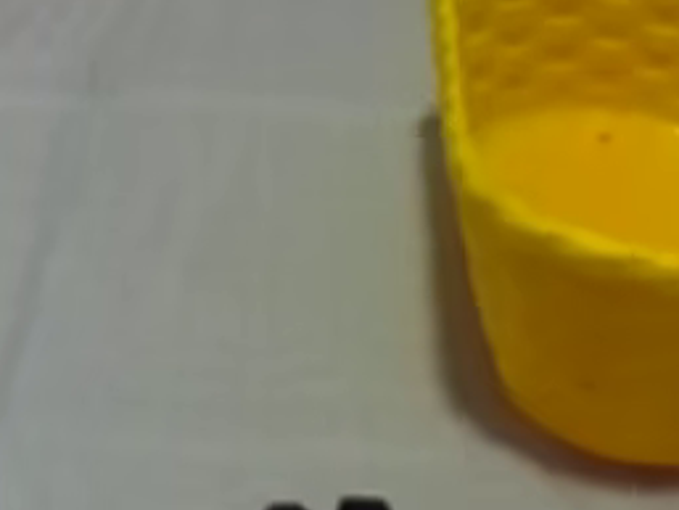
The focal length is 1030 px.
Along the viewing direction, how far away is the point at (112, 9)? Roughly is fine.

Its depth is about 50 cm.

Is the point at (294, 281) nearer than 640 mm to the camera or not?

yes

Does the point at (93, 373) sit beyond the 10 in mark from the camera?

yes

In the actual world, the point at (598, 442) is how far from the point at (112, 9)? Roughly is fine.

Just about 33 cm.

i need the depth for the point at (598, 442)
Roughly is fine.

30 cm from the camera.

